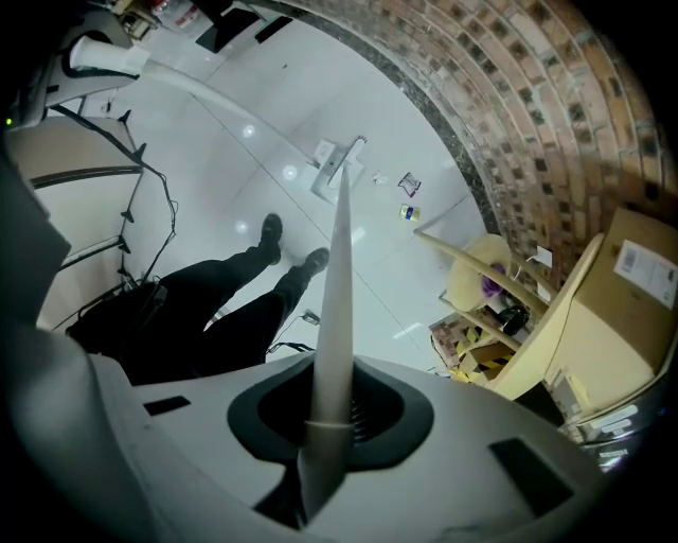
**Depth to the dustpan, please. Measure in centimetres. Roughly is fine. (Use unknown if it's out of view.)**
66cm

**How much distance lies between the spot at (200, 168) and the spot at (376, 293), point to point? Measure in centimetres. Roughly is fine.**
130cm

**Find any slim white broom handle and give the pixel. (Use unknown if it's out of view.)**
(337, 287)

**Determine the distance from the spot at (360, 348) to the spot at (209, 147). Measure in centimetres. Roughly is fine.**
166cm

